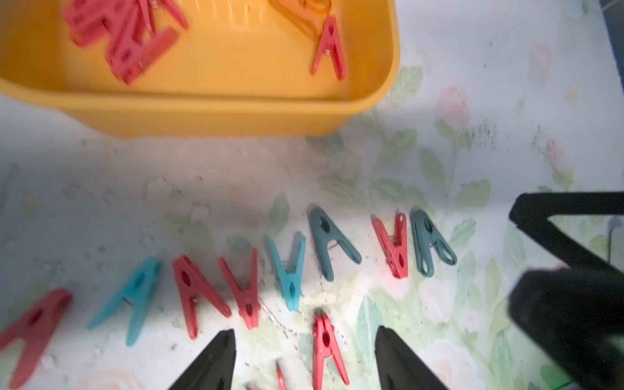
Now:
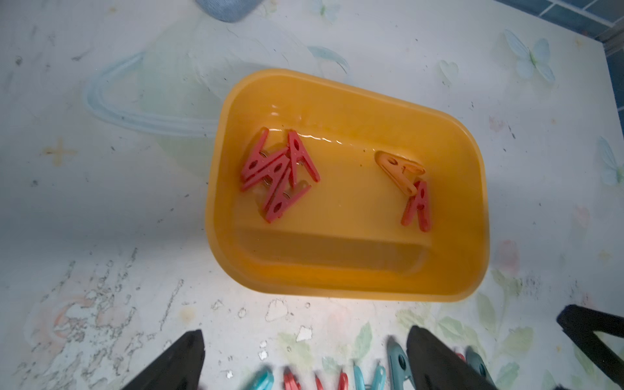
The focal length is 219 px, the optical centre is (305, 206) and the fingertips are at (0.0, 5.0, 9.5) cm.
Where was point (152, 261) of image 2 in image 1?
out of view
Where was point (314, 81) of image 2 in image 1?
out of view
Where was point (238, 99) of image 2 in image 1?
out of view
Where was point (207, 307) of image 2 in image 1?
[58, 194]
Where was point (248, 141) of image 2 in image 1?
out of view
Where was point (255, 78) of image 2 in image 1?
out of view
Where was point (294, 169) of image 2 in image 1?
[145, 8]
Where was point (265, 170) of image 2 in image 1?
[100, 8]
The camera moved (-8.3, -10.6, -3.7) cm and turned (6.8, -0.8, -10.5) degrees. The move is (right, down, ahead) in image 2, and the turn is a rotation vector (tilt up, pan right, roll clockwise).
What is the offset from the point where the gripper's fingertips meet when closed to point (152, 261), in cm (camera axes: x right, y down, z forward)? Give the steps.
In image 1: out of view, so can't triangulate
Estimated depth ≈ 19.3 cm
Right of the camera ≈ -13.5 cm
Down from the camera ≈ 4.5 cm
From the fingertips = (right, down, depth) − fingertips = (-13.5, 4.5, 19.3) − (0.0, 5.0, 9.5) = (-13.5, -0.5, 9.8) cm
Would the fingertips close on that exact spot? no
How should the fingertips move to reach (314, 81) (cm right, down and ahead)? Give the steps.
In image 1: out of view, so can't triangulate
Estimated depth ≈ 18.7 cm
Right of the camera ≈ 0.7 cm
Down from the camera ≈ -10.1 cm
From the fingertips = (right, down, depth) − fingertips = (0.7, -10.1, 18.7) − (0.0, 5.0, 9.5) = (0.7, -15.1, 9.2) cm
Would the fingertips close on that exact spot? no
